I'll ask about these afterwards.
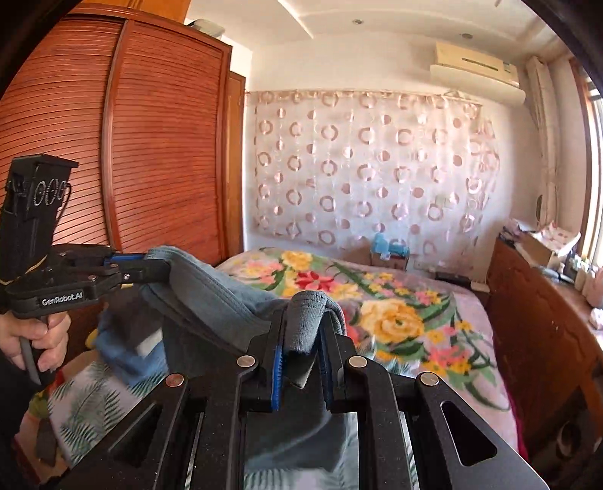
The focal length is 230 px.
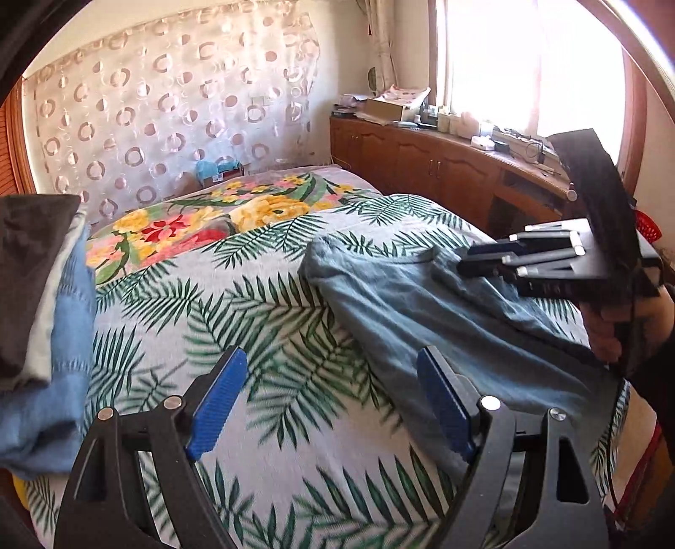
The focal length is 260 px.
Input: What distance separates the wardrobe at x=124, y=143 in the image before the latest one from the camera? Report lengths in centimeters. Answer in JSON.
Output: {"answer_cm": 66}
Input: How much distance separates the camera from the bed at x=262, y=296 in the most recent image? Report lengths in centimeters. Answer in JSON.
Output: {"answer_cm": 24}
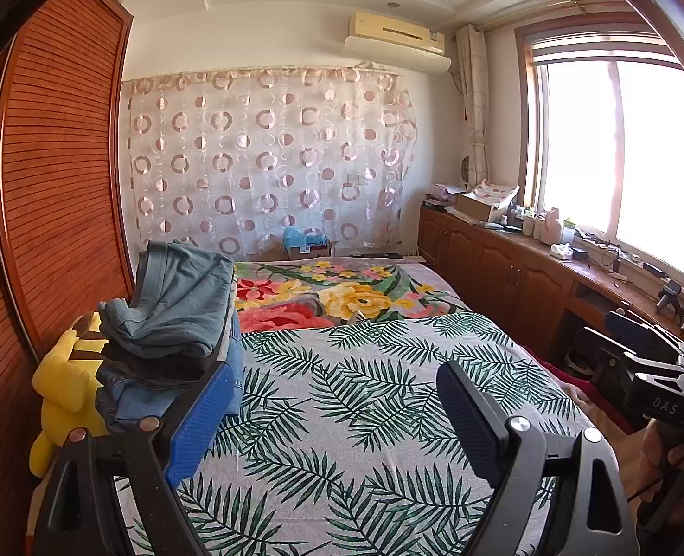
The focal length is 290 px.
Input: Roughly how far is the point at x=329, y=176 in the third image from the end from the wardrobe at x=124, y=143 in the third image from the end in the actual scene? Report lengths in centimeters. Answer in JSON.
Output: {"answer_cm": 161}
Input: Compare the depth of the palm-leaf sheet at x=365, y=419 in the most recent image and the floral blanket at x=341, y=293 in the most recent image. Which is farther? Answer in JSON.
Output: {"answer": "floral blanket"}
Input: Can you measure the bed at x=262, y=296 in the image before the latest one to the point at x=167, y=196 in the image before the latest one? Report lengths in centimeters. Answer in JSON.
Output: {"answer_cm": 178}
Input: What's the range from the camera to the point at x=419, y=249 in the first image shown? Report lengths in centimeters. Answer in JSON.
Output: {"answer_cm": 188}
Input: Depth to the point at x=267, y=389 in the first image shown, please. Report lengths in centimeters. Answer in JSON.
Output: {"answer_cm": 7}
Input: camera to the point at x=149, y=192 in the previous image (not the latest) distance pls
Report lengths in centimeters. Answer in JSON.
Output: {"answer_cm": 141}
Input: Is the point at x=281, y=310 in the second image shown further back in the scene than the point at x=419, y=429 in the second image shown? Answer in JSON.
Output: {"answer": true}
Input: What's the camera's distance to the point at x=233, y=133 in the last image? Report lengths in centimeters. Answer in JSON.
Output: {"answer_cm": 168}
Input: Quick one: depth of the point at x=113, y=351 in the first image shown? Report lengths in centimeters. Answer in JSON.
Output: {"answer_cm": 20}
